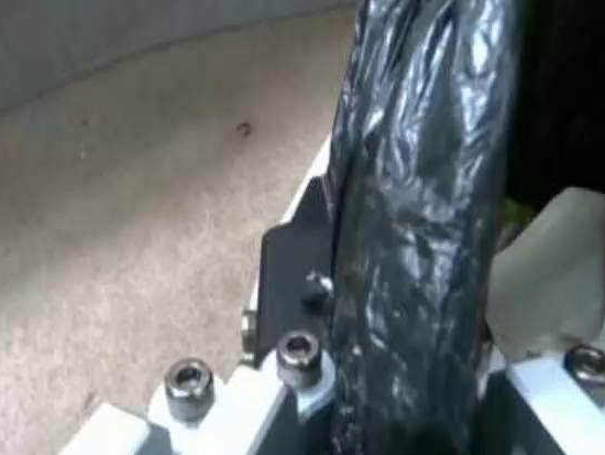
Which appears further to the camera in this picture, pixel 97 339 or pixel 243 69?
pixel 243 69

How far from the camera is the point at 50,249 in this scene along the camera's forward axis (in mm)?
509

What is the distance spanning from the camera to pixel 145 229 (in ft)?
1.632

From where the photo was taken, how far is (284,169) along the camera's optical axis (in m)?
0.498

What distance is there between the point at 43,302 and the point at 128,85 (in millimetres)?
223

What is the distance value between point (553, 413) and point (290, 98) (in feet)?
1.586

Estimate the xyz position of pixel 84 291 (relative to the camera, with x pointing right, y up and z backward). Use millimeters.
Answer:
(-197, -43, -469)

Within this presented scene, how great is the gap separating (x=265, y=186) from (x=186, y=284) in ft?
0.325

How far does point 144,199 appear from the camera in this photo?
52.0 centimetres

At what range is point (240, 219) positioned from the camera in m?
0.477

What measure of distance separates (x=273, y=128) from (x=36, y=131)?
28.5cm

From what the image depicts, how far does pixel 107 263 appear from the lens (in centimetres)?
48.4

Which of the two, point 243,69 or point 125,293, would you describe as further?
point 243,69

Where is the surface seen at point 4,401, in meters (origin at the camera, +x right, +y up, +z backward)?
(-0.248, -0.109, -0.429)

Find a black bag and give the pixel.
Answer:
(419, 153)

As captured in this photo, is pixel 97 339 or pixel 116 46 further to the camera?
pixel 116 46

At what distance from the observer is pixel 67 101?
0.612 metres

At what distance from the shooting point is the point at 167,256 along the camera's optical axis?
473 millimetres
